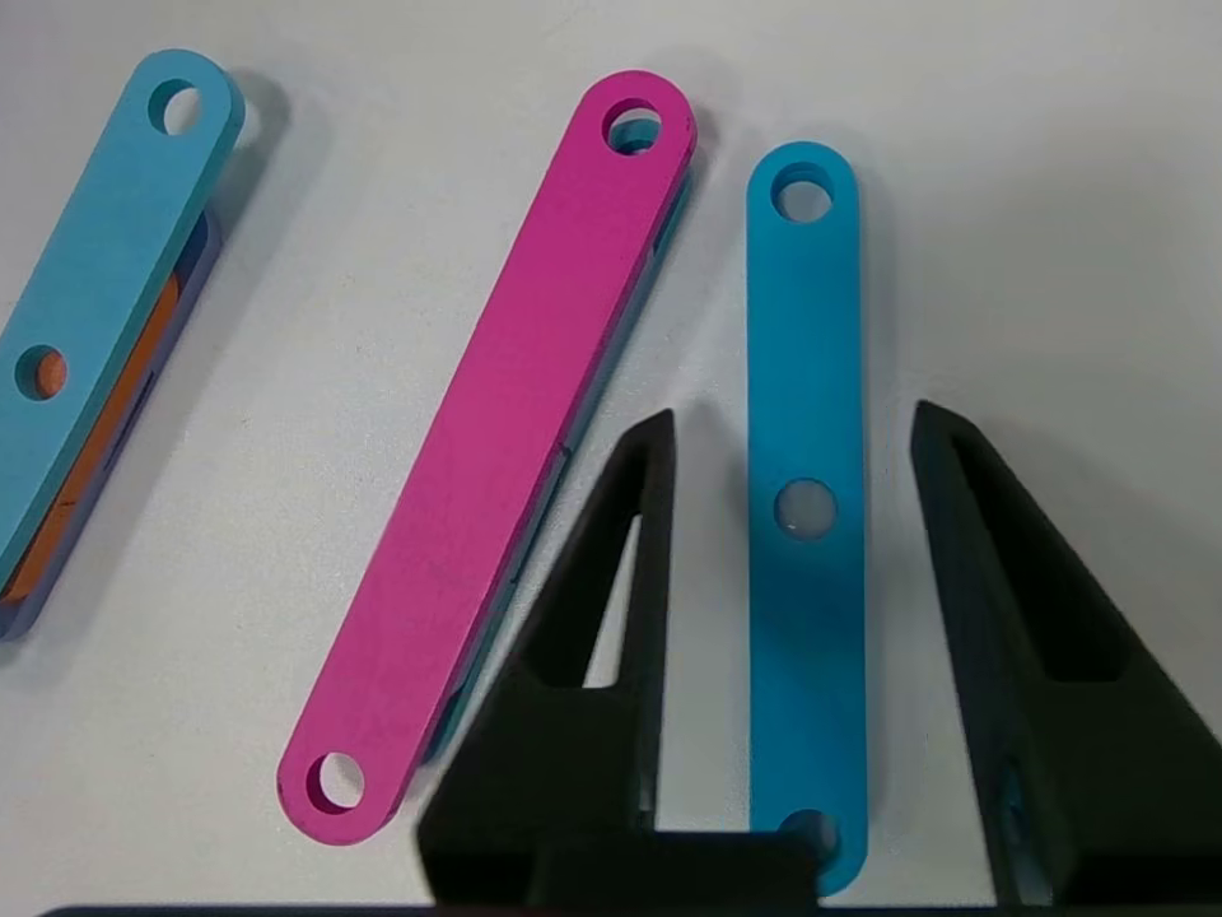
Q1. Do you know how wide the pink bar near (508,420) is, in cm? Answer in a sentence.
A1. The physical width of the pink bar near (508,420) comes out to 2.1 centimeters.

Q2. How far into the scene is the pink bar near (508,420), counting from the camera, in cm? Answer in a sentence.
A2. The distance from the camera to the pink bar near (508,420) comes out to 12.9 centimeters.

Q3. Length of the pink bar near (508,420) (longest side), in cm? Answer in a sentence.
A3. End to end, the pink bar near (508,420) spans about 13.0 centimeters.

